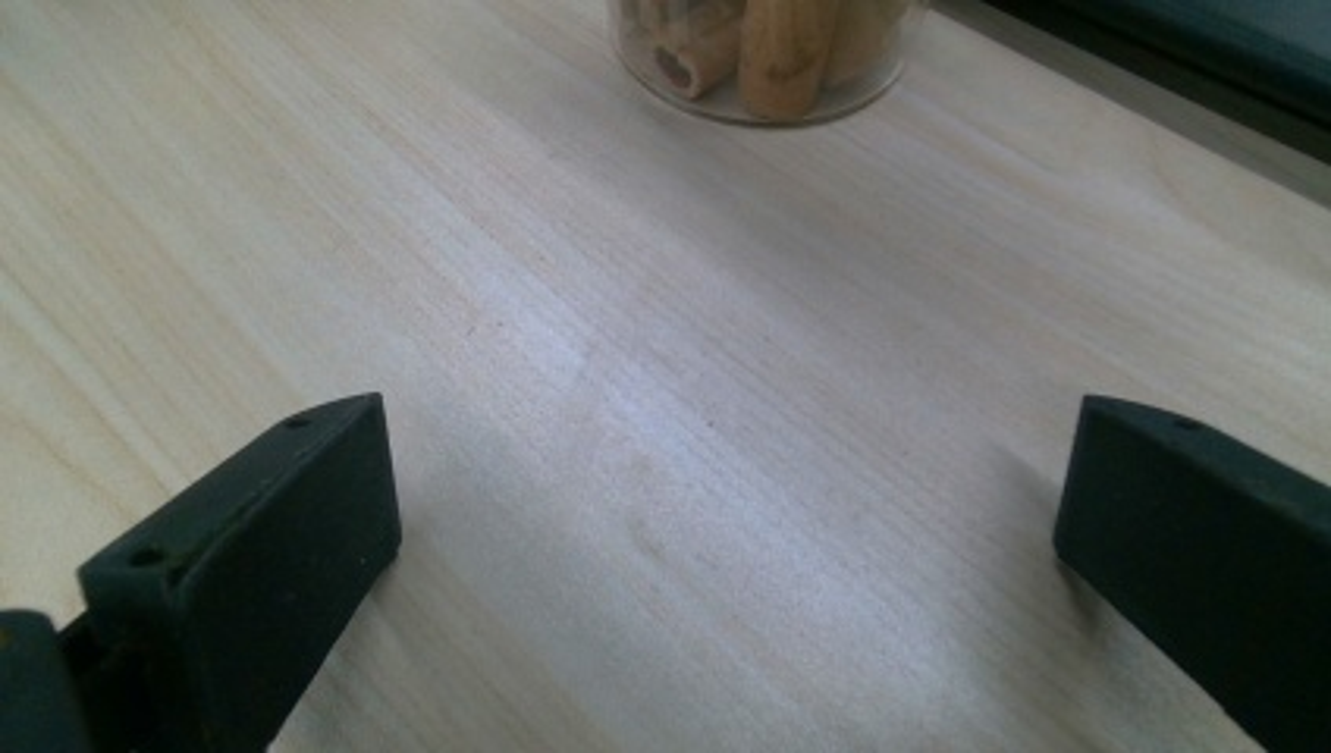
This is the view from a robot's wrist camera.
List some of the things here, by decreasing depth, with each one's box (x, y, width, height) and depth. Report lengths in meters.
1. brown cinnamon stick: [653, 0, 91, 100]; 0.123 m
2. clear glass jar: [609, 0, 317, 126]; 0.122 m
3. brown cinnamon stick: [738, 0, 103, 122]; 0.117 m

